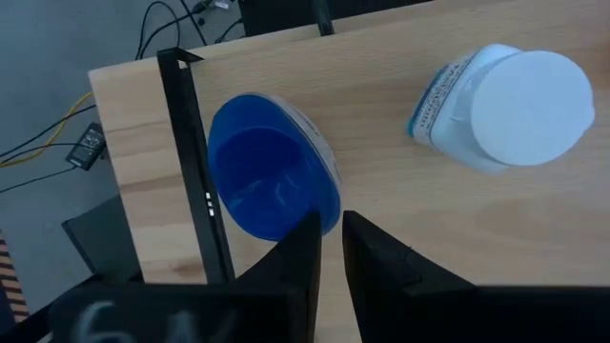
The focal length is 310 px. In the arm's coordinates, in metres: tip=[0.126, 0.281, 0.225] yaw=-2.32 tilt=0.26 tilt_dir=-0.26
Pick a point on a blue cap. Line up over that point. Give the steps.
Blue cap: at (315, 205)
Where the gripper would land: (341, 186)
Gap right in the image ≈ -0.008 m
Gap up in the image ≈ 0.007 m, after correcting for the viewing angle (in raw pixels, the point is below the landing spot)
Image right, in the arm's axes = (cos(yaw), sin(yaw)) = (cos(-2.32), sin(-2.32)) = (-0.681, -0.732)
Image up, in the arm's axes = (-sin(yaw), cos(yaw)) = (0.732, -0.681)
Move = gap right × image right + gap up × image up = -0.008 × (-0.681, -0.732) + 0.007 × (0.732, -0.681) = (0.011, 0.001) m
Goal = tip + move = (0.126, 0.281) + (0.011, 0.001) = (0.137, 0.282) m
Length of the move = √(0.011² + 0.001²) = 0.011 m
Already lined up (within 0.02 m)? 0.011 < 0.02, so yes
